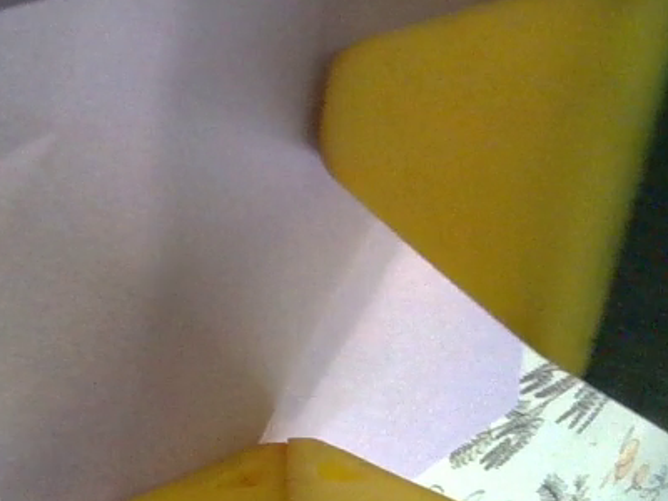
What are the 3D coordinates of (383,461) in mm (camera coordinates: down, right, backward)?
(37, 8, -116)

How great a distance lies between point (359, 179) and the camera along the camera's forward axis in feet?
0.246

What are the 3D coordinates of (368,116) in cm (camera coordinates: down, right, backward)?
(-1.5, 0.4, -7.2)

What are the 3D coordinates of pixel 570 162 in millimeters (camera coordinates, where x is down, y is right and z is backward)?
(-7, 19, -54)

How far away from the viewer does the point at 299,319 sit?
9.1 centimetres

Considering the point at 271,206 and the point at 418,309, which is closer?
the point at 271,206

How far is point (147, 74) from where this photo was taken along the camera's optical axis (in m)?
0.065

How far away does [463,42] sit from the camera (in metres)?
0.061

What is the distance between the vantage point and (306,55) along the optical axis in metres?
0.077

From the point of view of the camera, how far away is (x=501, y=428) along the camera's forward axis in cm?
14.1

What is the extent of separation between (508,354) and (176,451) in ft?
0.237

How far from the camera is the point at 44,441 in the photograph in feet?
0.235

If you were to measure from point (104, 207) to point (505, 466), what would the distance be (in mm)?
115

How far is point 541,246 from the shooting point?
5.7 cm

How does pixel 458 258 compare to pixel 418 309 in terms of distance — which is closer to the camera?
pixel 458 258

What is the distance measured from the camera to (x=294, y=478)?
0.078 m

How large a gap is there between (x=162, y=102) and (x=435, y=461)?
0.091 metres

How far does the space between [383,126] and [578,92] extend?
23mm

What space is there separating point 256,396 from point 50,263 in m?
0.037
